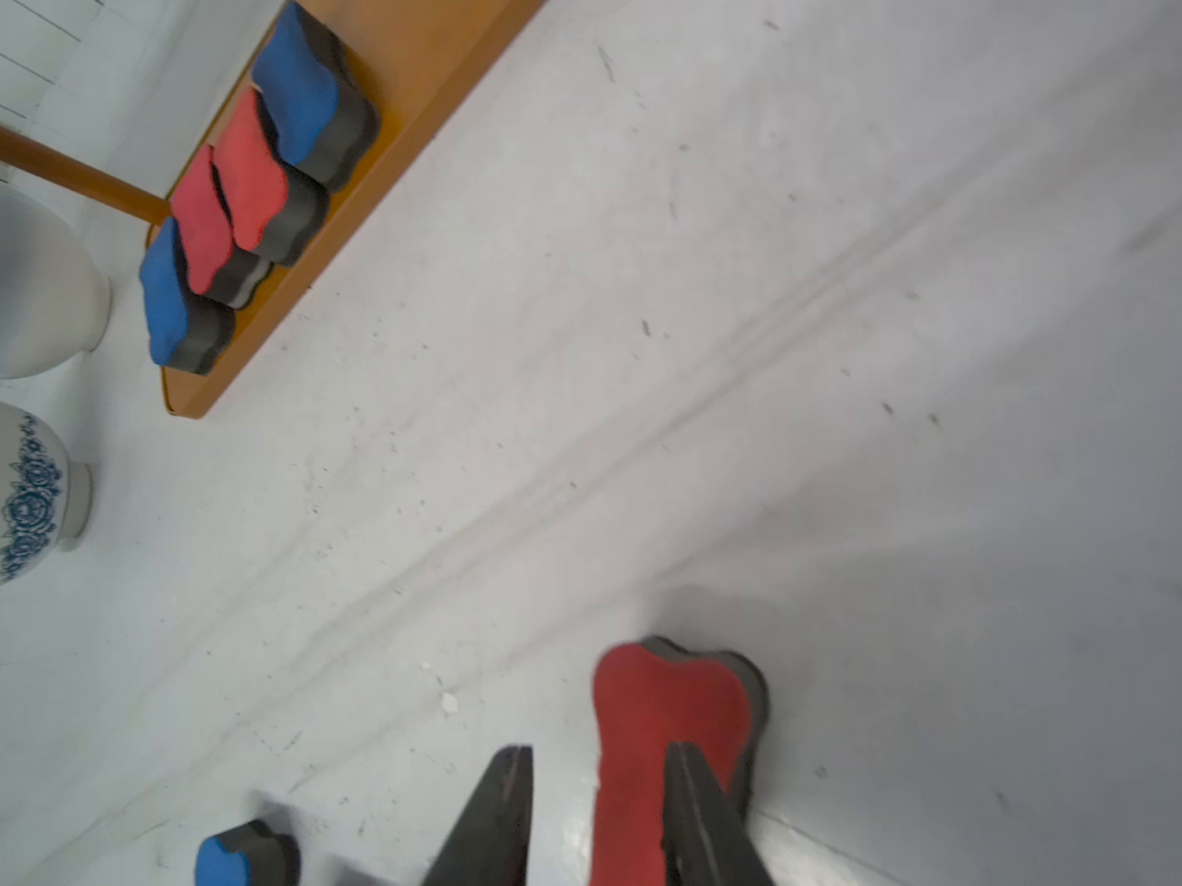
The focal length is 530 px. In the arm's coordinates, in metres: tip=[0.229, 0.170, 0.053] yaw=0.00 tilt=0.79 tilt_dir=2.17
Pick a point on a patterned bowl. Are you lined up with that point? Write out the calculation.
Patterned bowl: pixel (11, 496)
Where the gripper would land if lowered vertically: (649, 740)
Offset right in the picture ≈ -0.390 m
Offset up in the picture ≈ 0.069 m
Picture right, in the arm's axes = (cos(yaw), sin(yaw)) = (cos(0.00), sin(0.00)) = (1.000, 0.000)
Picture up, in the arm's axes = (-sin(yaw), cos(yaw)) = (0.000, 1.000)
Move = offset right * picture right + offset up * picture up = -0.390 * (1.000, 0.000) + 0.069 * (0.000, 1.000) = (-0.390, 0.069) m
New position = tip + move = (0.229, 0.170) + (-0.390, 0.069) = (-0.161, 0.239) m
Length of the move = sqrt((-0.390)^2 + 0.069^2) = 0.396 m
Lined up (within 0.02 m)? 0.396 >= 0.02, so no
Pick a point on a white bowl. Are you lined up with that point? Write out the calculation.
White bowl: pixel (21, 309)
Where the gripper would land if lowered vertically: (649, 740)
Offset right in the picture ≈ -0.405 m
Offset up in the picture ≈ 0.177 m
Picture right, in the arm's axes = (cos(yaw), sin(yaw)) = (cos(0.00), sin(0.00)) = (1.000, 0.000)
Picture up, in the arm's axes = (-sin(yaw), cos(yaw)) = (0.000, 1.000)
Move = offset right * picture right + offset up * picture up = -0.405 * (1.000, 0.000) + 0.177 * (0.000, 1.000) = (-0.405, 0.177) m
New position = tip + move = (0.229, 0.170) + (-0.405, 0.177) = (-0.176, 0.347) m
Length of the move = sqrt((-0.405)^2 + 0.177^2) = 0.442 m
Lined up (within 0.02 m)? 0.442 >= 0.02, so no
